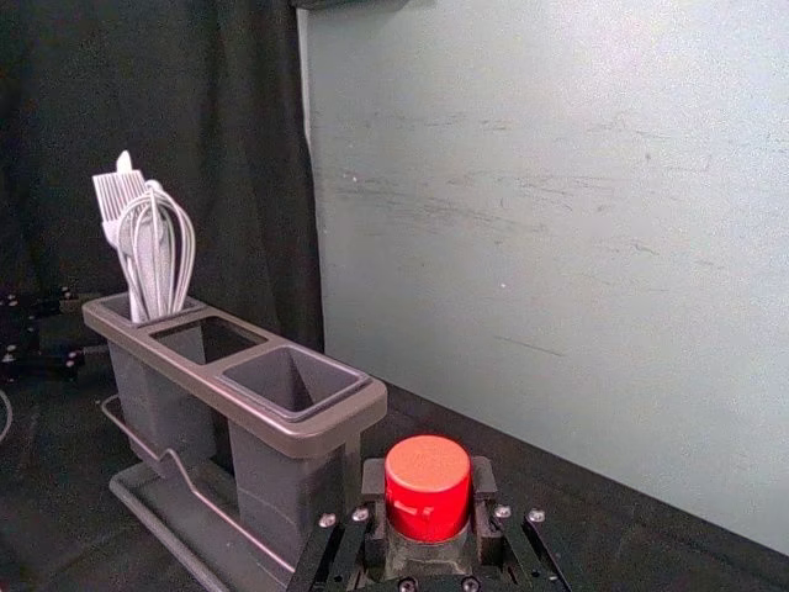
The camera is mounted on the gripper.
**Would the red cap make it through a 0.045 metres-wide passage?
Options: Yes | No**
Yes

